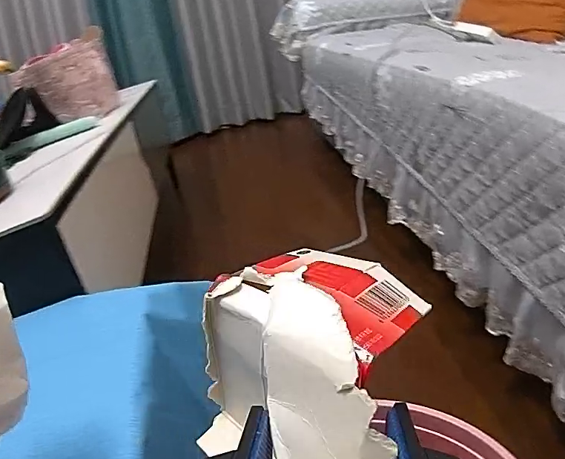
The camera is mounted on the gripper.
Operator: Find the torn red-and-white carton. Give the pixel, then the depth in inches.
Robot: (306, 358), 4.3 in
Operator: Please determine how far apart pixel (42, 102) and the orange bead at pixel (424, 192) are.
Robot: I can't see the orange bead here.
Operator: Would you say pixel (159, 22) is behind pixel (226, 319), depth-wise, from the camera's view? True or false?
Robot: true
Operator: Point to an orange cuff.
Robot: I don't see the orange cuff anywhere in the frame.
